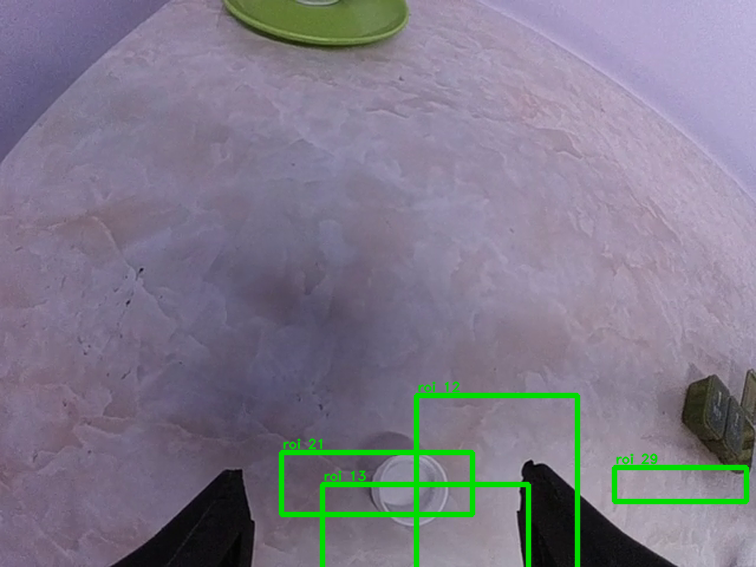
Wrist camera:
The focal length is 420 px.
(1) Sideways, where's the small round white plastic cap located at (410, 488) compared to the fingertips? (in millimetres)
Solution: right by 12 millimetres
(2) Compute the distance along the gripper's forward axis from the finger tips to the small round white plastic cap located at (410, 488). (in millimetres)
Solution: about 45 millimetres
